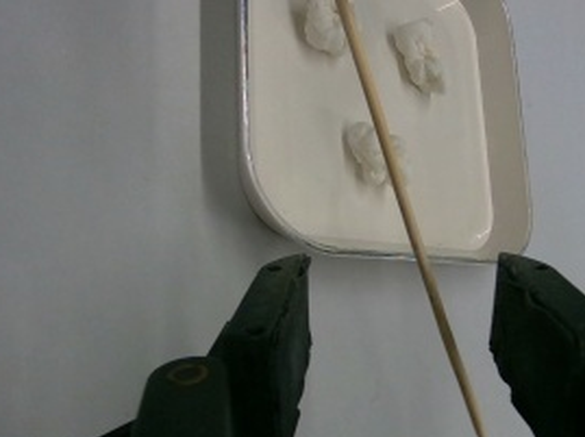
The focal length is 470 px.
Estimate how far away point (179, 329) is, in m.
0.130
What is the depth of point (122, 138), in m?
0.127
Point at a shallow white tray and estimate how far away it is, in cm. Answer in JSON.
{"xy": [314, 201], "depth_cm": 16.4}
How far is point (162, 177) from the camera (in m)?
0.133
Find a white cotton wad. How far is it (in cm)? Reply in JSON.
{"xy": [327, 38], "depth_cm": 16.4}
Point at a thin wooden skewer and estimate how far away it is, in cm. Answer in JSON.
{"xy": [388, 142], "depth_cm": 17.1}
